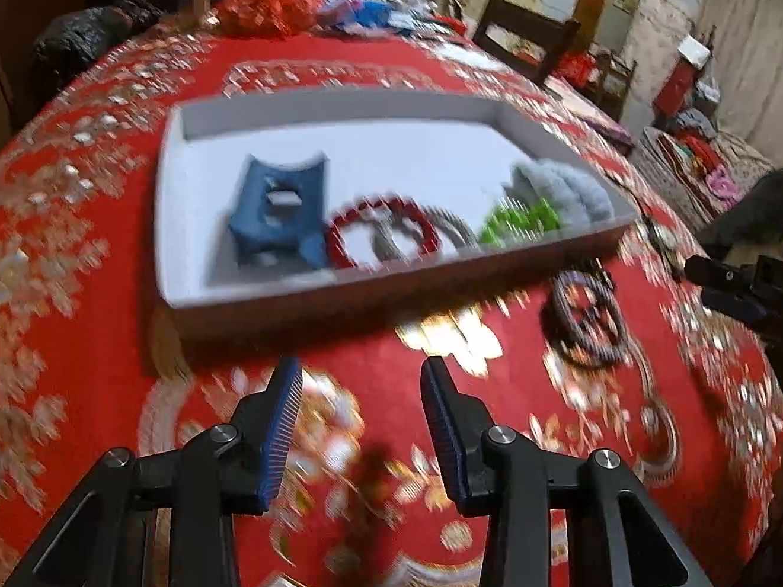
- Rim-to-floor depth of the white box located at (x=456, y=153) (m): 0.03 metres
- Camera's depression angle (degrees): 49 degrees
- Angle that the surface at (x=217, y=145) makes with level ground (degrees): 3 degrees
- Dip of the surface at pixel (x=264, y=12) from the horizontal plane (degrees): 50 degrees
